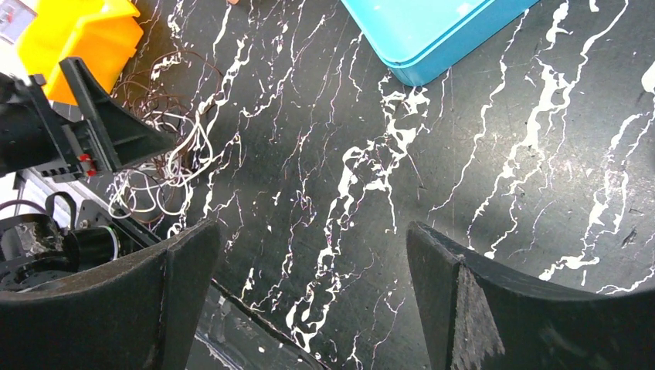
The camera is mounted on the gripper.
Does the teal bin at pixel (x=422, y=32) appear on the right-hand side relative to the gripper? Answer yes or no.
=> yes
